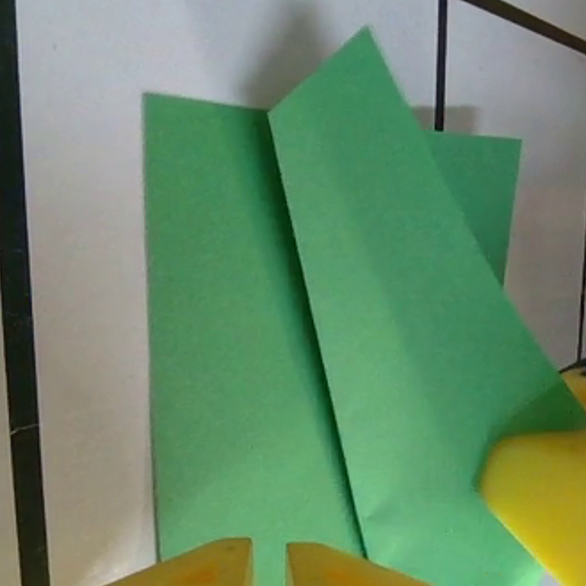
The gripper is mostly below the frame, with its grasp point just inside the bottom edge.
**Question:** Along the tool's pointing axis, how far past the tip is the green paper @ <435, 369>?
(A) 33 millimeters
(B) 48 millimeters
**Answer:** (B) 48 millimeters

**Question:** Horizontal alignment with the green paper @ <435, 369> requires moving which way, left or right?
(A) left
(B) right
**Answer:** (B) right

